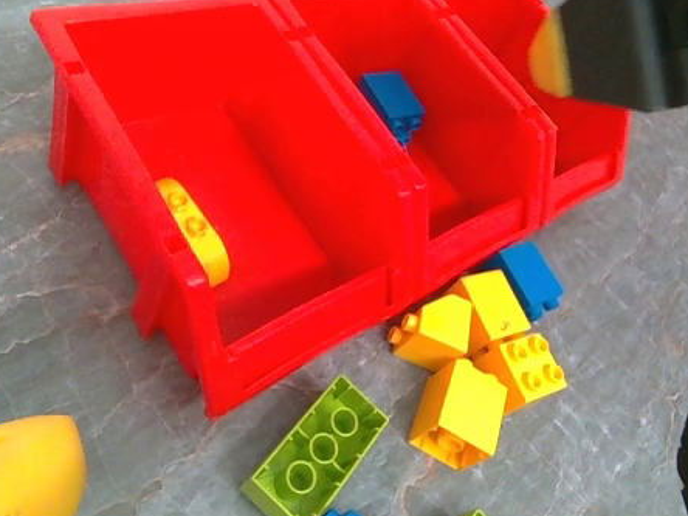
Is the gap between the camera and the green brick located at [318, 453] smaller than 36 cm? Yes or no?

yes

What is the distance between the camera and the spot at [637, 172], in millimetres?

532 mm

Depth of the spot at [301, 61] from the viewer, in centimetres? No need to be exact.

30 cm

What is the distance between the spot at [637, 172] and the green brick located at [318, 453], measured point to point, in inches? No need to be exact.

16 in

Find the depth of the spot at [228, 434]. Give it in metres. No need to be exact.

0.28 m

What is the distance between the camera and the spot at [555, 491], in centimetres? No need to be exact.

33 cm

